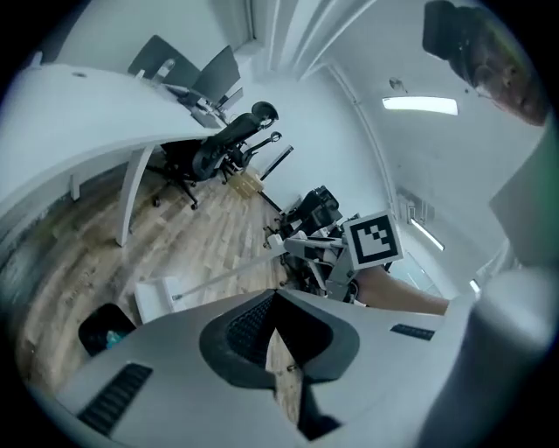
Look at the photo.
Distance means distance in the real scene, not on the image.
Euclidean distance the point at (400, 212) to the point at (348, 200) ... 2037 millimeters
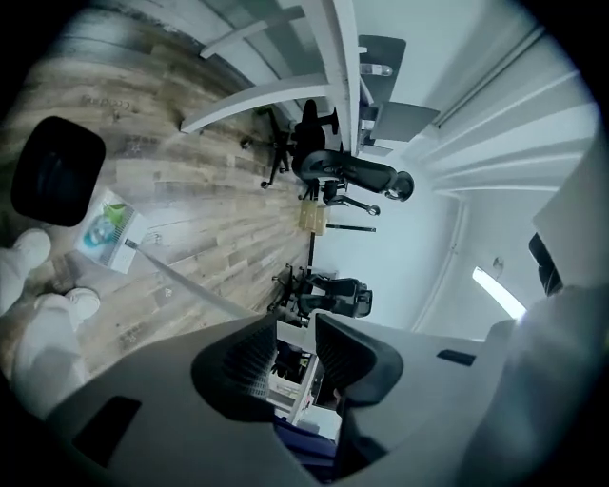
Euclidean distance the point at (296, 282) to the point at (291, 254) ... 434 millimeters
